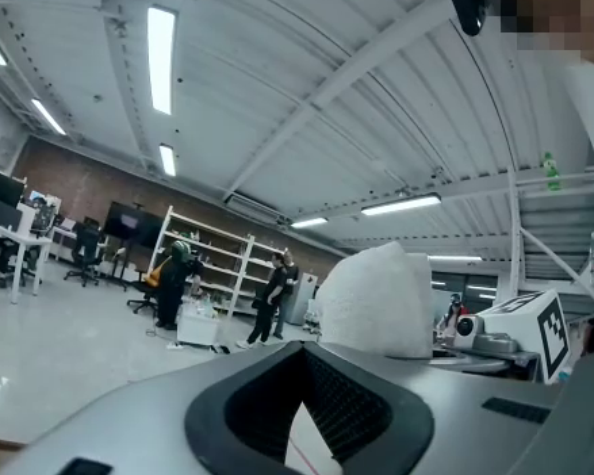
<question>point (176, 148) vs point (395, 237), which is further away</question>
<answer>The farther one is point (395, 237).</answer>
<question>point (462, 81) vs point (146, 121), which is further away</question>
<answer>The farther one is point (146, 121).</answer>
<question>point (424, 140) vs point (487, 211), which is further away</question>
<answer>The farther one is point (487, 211).</answer>
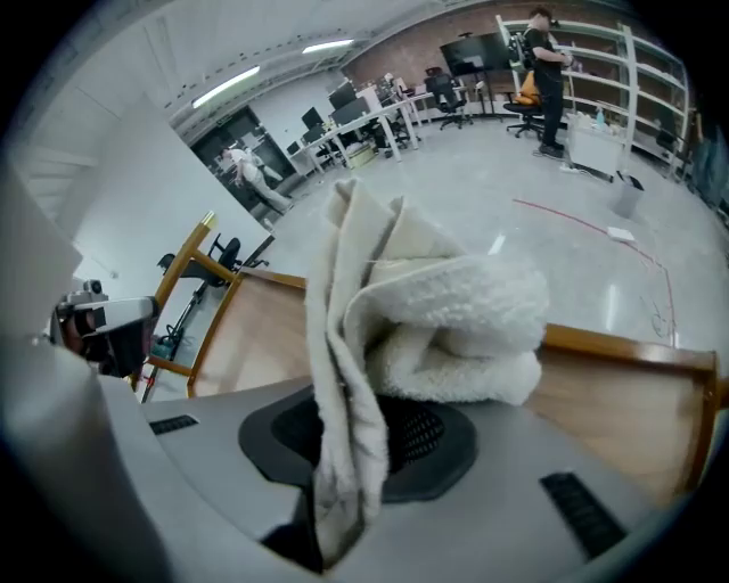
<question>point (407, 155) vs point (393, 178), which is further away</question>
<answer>The farther one is point (407, 155).</answer>
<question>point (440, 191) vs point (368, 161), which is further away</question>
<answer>The farther one is point (368, 161).</answer>
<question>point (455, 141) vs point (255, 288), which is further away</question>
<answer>The farther one is point (455, 141).</answer>
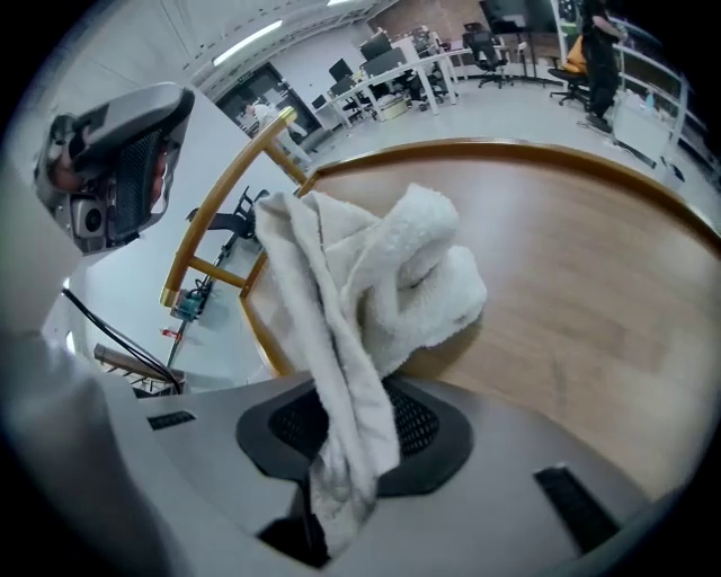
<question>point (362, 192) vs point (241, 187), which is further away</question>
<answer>The farther one is point (241, 187).</answer>
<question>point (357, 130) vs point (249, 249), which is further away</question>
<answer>The farther one is point (357, 130).</answer>
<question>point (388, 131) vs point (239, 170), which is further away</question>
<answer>The farther one is point (388, 131).</answer>
